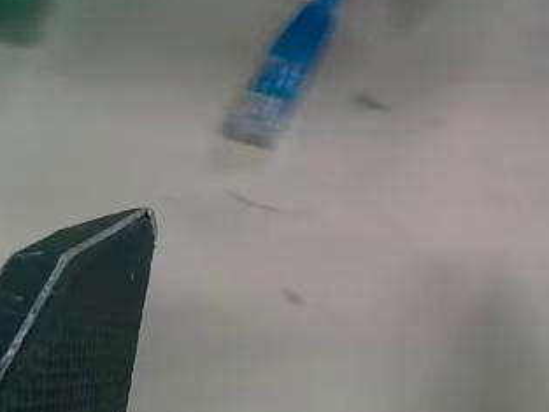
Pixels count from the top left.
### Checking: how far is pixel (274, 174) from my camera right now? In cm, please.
15.3 cm

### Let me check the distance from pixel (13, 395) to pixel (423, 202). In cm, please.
9.9 cm

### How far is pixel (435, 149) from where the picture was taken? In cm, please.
15.1 cm

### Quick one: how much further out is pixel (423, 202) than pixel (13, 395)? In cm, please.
8.1 cm

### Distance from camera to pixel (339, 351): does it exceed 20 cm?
no

